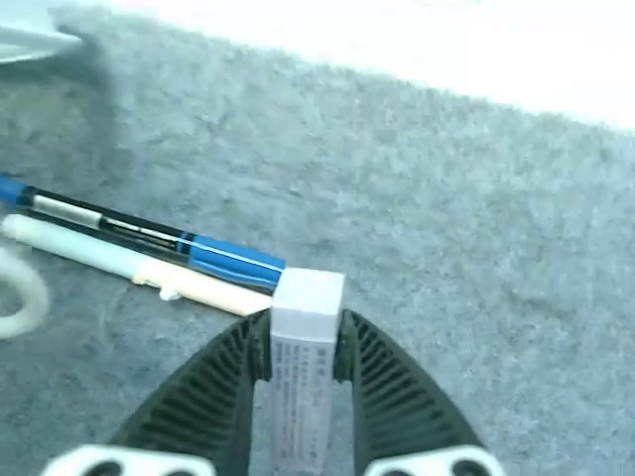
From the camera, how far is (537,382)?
20.4cm

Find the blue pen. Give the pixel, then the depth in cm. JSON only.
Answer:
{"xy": [150, 239], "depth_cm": 19.0}

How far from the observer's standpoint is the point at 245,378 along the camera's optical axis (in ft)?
0.332

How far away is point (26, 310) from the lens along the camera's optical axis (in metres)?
0.204

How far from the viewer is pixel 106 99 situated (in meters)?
0.193

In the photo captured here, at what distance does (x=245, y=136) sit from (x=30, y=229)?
0.328 ft

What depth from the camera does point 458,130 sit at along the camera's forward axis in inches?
7.56

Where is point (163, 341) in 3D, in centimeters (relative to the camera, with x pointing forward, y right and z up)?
(20.5, -7.6, -4.7)

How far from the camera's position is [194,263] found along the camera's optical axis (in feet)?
0.626

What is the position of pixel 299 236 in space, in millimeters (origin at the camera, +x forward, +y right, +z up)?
(199, -13, 1)

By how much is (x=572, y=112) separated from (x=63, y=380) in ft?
0.841

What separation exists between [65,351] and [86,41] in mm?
138

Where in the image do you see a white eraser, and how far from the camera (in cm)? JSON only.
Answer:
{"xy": [303, 368], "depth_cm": 11.9}

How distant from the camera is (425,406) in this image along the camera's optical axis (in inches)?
3.54

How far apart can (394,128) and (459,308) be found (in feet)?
0.279

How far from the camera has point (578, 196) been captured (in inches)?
7.64
